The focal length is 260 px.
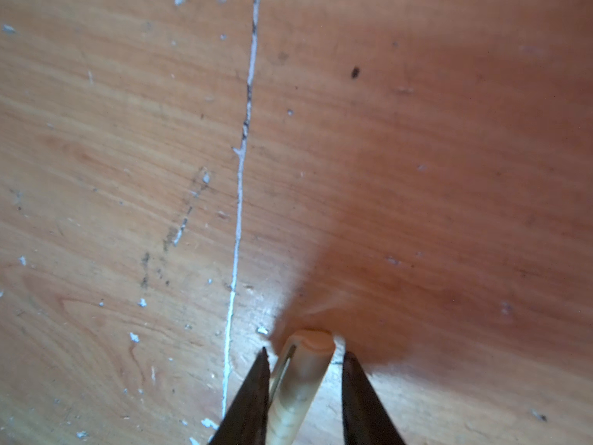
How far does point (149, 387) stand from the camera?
12.6 cm

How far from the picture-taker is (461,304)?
8.3cm

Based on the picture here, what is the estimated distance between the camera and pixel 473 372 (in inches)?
3.42

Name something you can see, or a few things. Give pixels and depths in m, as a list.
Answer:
- tan pen cap (304, 371): 0.089 m

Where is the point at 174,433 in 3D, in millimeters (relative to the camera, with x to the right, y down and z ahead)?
(-58, 95, 129)

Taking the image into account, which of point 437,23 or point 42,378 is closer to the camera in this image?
point 437,23

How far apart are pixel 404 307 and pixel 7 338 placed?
0.200 metres

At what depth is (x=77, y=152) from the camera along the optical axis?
0.107m

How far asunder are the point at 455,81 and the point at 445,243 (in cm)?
4.4

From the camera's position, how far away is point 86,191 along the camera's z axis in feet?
0.361

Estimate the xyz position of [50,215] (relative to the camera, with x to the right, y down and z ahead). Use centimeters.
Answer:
(-10.8, -0.3, 11.8)

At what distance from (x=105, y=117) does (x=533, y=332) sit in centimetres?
16.4

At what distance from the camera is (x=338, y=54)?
0.076 meters

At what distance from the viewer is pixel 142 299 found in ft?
0.379

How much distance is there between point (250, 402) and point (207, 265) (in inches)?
1.93

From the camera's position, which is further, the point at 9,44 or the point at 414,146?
the point at 9,44

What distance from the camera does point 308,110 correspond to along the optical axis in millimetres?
82

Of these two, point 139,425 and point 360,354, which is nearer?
point 360,354
